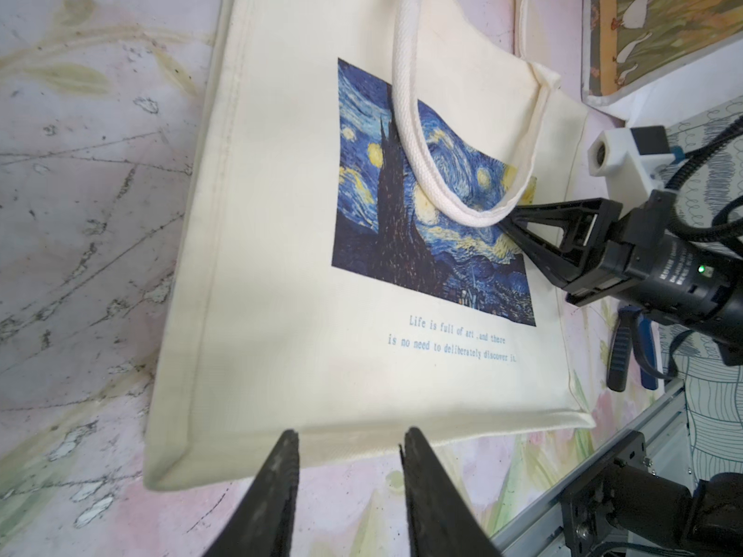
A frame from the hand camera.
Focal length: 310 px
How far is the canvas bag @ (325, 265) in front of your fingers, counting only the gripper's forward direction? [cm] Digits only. 10.0
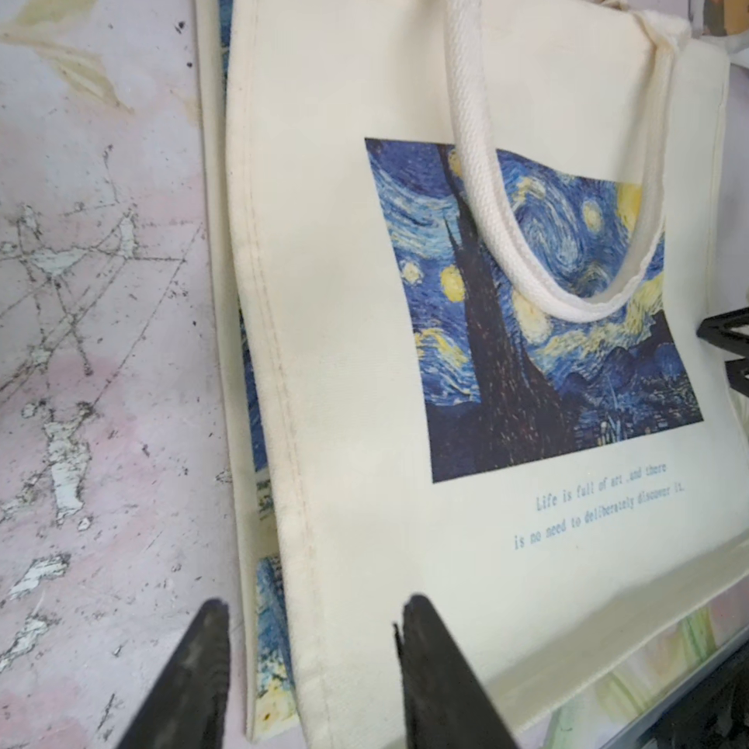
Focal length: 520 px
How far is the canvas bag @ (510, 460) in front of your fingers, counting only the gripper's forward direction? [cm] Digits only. 12.3
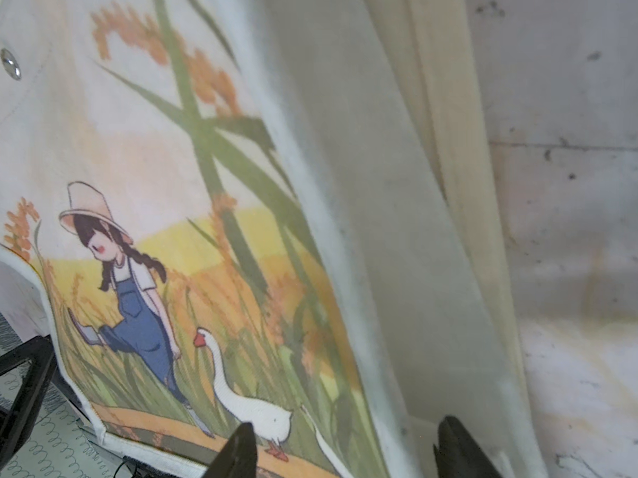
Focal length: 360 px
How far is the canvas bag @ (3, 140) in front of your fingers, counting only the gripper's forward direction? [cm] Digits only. 10.4
